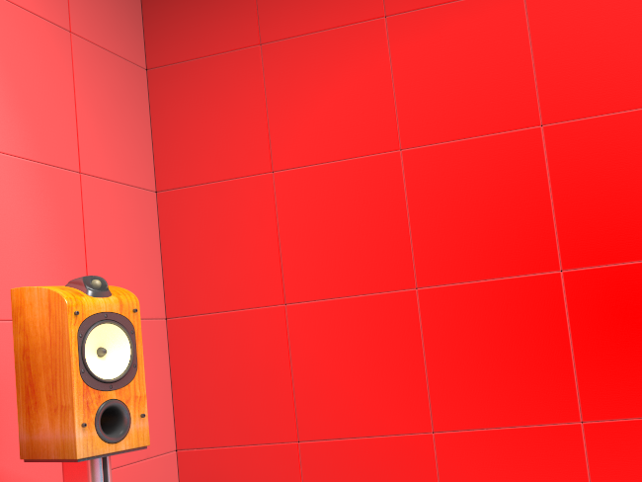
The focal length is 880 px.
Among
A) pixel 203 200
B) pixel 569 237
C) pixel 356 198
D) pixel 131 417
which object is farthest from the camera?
pixel 203 200

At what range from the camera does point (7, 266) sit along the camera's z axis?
2585mm

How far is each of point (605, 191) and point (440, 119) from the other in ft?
2.04

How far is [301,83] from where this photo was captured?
3.28m

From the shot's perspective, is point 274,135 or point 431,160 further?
point 274,135

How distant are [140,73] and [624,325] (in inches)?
80.4

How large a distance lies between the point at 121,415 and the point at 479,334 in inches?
54.0

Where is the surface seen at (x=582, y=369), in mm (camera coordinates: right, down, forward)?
(858, 423, 2862)

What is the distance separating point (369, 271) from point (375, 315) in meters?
0.16

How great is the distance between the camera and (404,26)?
3.16 m

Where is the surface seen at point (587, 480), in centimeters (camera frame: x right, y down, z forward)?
(86, 78, 283)

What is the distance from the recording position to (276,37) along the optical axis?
3.34m

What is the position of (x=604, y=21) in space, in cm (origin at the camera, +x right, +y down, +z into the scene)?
(96, -74, 292)

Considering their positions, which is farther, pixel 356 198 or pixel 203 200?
pixel 203 200

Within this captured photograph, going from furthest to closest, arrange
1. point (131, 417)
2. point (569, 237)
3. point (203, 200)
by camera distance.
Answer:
point (203, 200), point (569, 237), point (131, 417)

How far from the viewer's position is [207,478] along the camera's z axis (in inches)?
129

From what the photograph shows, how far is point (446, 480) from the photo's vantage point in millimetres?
2985

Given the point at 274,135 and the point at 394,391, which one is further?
the point at 274,135

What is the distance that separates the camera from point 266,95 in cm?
333

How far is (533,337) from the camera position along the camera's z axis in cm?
292

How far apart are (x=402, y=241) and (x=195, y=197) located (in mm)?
849

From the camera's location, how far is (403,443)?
3.05 meters

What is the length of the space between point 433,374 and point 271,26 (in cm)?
144
